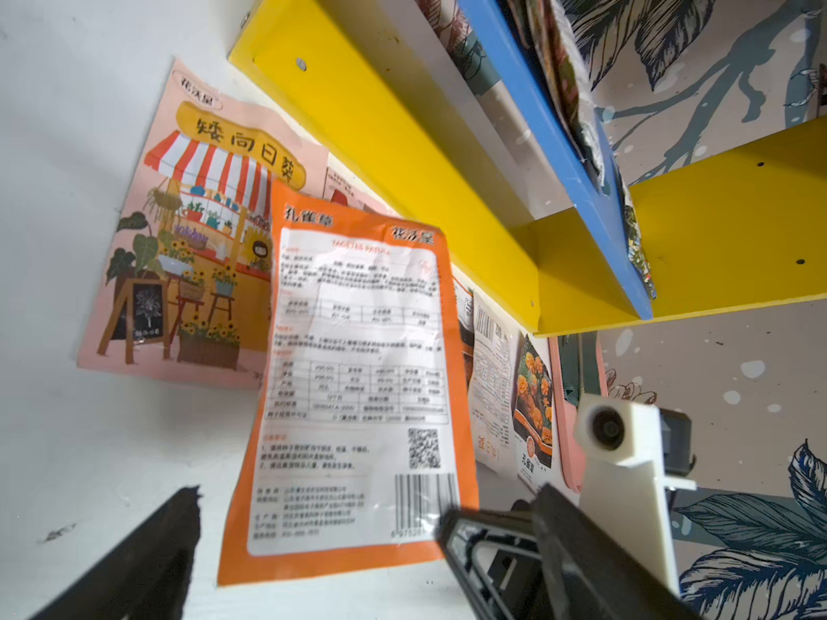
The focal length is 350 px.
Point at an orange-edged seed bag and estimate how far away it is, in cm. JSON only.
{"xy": [358, 463], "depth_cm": 14.8}
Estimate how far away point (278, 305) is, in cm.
16.1
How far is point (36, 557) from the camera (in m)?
0.130
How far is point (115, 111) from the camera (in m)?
0.180
